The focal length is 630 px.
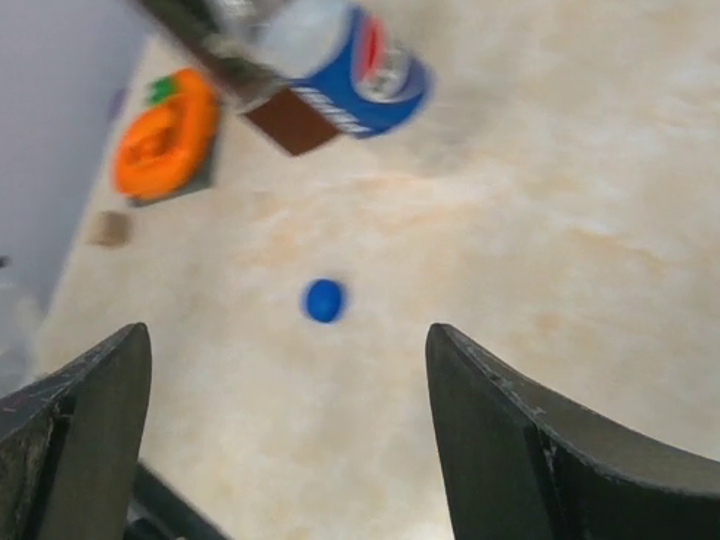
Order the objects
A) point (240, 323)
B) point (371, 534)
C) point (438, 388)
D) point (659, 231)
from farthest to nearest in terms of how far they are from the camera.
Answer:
point (240, 323) → point (371, 534) → point (659, 231) → point (438, 388)

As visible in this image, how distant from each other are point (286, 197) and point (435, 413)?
38.3cm

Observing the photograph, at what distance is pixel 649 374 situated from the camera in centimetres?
31.0

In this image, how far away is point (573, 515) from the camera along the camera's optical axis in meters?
0.075

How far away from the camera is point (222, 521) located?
458 millimetres

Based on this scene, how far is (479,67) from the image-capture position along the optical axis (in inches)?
16.50

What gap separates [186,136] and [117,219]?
13.8 centimetres

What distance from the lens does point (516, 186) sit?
0.379 meters

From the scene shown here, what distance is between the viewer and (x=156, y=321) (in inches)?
22.65

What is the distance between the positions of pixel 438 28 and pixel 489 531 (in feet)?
1.339

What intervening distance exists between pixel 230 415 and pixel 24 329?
0.925 feet

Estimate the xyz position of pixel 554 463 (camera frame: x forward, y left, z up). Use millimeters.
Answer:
(80, -24, -24)

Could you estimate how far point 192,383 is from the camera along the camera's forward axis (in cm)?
51.9

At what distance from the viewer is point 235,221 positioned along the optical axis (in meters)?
0.540

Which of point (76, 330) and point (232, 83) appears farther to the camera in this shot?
point (76, 330)

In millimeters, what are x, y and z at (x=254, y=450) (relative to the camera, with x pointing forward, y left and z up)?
(456, 77, -130)

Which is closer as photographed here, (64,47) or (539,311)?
(539,311)

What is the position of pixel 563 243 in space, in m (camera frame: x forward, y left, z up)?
(0.353, -0.109, 0.015)

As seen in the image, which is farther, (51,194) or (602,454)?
(51,194)

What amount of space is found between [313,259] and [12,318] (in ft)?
0.896

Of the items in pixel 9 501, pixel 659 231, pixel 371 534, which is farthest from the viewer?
pixel 371 534

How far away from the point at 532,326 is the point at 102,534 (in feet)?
0.918

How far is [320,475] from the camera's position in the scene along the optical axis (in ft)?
1.359
